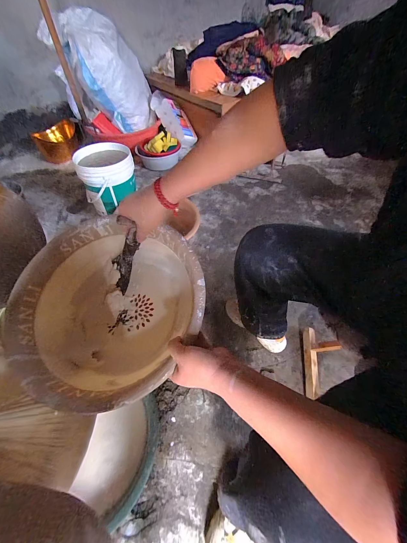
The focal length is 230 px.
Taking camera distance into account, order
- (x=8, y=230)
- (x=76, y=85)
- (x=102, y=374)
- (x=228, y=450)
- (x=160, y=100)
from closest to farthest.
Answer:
(x=102, y=374), (x=8, y=230), (x=228, y=450), (x=76, y=85), (x=160, y=100)

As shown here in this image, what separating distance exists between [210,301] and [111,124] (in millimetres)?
1586

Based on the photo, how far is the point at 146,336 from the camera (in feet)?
1.670

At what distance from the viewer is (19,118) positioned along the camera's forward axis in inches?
64.97

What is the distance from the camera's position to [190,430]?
0.778 m

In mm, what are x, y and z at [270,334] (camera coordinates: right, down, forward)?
(251, 236, 859)

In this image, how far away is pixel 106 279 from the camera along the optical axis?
0.565m

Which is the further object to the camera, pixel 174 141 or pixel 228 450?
pixel 174 141

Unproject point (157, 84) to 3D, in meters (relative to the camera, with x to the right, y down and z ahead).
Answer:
(-0.395, -1.599, 1.931)

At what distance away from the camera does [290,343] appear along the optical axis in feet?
3.097

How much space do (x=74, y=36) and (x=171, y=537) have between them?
7.493ft

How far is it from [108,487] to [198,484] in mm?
259

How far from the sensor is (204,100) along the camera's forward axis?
157.0 centimetres

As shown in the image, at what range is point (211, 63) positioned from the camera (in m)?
1.532

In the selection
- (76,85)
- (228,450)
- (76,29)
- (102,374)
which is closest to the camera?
(102,374)

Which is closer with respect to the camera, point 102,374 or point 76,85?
point 102,374

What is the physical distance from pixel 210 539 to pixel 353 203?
1741 mm

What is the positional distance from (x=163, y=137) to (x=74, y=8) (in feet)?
2.640

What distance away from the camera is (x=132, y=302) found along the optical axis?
551mm

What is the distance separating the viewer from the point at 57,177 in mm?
1661

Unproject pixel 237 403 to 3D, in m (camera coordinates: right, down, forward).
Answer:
(0.046, 0.180, 0.314)

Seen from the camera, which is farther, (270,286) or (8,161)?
(8,161)

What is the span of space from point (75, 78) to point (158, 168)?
71.6cm
